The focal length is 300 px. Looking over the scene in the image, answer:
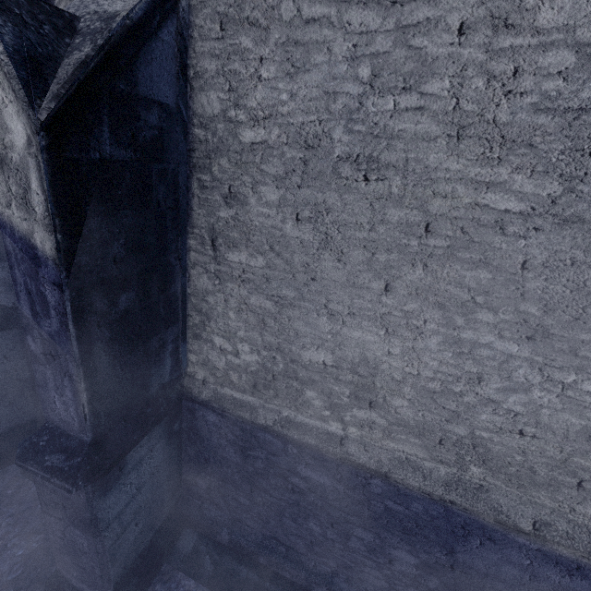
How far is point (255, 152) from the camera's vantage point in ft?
7.77

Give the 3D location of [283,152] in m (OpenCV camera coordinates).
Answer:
(-0.10, -1.10, 2.29)

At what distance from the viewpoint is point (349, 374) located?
270 cm

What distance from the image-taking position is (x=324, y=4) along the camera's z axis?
1899 mm

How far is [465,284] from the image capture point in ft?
6.95

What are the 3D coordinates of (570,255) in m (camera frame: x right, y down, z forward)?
(1.72, -0.25, 1.85)

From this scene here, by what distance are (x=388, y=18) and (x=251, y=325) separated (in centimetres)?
249

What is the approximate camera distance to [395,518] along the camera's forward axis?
9.25 ft

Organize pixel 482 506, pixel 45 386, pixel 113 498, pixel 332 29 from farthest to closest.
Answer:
1. pixel 113 498
2. pixel 482 506
3. pixel 45 386
4. pixel 332 29

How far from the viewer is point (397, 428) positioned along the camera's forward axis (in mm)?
2693

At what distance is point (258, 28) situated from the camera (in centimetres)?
208

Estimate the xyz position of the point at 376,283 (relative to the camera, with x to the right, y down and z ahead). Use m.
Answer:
(0.64, -0.09, 2.35)

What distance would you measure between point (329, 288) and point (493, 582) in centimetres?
303

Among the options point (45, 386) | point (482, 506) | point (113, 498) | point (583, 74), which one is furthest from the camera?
point (113, 498)

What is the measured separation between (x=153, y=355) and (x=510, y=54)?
3462mm

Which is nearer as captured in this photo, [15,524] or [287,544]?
[287,544]

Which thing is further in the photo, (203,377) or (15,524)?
(15,524)

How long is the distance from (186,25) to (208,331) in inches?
103

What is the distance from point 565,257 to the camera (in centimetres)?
186

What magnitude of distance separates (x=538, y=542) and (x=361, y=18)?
13.3 ft

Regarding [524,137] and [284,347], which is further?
[284,347]

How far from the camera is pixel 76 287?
1977 millimetres

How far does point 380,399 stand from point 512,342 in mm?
1127
